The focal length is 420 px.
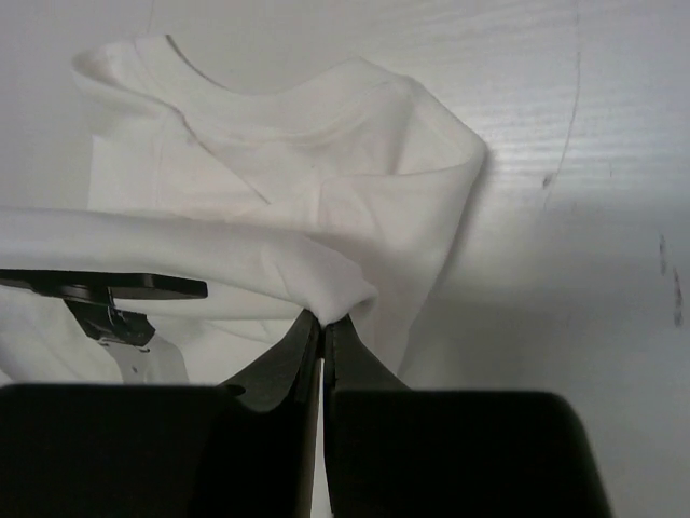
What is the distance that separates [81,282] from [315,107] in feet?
0.435

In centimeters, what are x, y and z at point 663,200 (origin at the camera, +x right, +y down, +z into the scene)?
(12.3, -2.5, 16.1)

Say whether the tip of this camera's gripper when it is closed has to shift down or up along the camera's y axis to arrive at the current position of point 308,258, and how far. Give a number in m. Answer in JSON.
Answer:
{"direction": "up", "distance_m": 0.019}

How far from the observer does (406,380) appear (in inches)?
8.59

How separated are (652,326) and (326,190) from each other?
15.1cm

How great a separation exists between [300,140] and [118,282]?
0.107 m

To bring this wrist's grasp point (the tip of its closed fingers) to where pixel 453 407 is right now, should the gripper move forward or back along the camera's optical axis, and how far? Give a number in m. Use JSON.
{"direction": "back", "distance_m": 0.117}

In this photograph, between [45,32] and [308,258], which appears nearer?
[308,258]

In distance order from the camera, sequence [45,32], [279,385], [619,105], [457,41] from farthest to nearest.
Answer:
[45,32] > [457,41] > [619,105] > [279,385]

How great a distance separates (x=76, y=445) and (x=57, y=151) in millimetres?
358

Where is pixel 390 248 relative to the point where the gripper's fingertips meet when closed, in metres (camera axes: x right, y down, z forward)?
(0.027, -0.024, 0.043)

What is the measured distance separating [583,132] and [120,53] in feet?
0.875

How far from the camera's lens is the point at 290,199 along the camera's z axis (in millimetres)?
218

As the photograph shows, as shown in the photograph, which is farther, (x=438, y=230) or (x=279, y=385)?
(x=438, y=230)

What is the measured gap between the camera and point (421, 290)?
0.199m

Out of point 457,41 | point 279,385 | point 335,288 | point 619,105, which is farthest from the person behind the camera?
point 457,41

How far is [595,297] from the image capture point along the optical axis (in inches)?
6.91

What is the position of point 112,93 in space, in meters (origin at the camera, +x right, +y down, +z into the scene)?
(-0.145, -0.107, 0.260)

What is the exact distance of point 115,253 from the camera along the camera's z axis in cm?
16.1

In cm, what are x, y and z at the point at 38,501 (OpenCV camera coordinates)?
(-2.1, 1.6, 2.9)

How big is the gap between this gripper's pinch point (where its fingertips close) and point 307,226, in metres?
0.073

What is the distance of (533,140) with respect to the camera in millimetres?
177

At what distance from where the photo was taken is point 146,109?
25.5cm

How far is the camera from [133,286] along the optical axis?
0.525 feet

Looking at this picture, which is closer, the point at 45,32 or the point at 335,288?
the point at 335,288

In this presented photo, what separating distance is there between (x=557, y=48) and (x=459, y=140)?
0.051 metres

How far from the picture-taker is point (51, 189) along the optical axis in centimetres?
32.4
